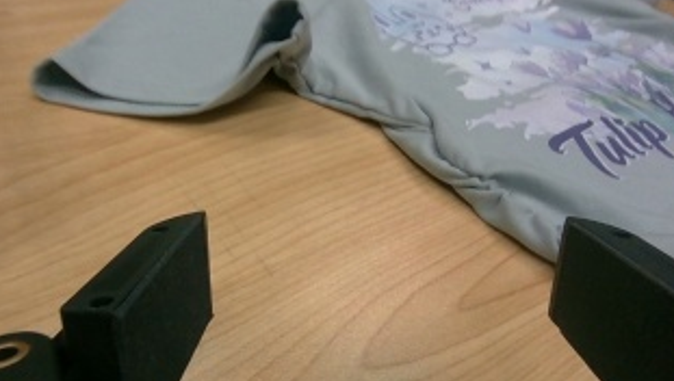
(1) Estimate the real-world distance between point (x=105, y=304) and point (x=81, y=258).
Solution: I get 9.4 cm.
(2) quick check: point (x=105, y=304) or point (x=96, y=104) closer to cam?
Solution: I'd say point (x=105, y=304).
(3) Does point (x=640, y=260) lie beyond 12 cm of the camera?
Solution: No.
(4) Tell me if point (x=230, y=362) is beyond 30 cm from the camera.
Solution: No.
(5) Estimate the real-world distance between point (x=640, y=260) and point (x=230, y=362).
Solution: Approximately 9.9 cm.
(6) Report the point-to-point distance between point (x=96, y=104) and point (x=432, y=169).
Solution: Best guess: 15.1 cm.
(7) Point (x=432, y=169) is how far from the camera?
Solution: Roughly 20.2 cm.
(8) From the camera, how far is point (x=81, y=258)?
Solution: It's 14.4 cm away.
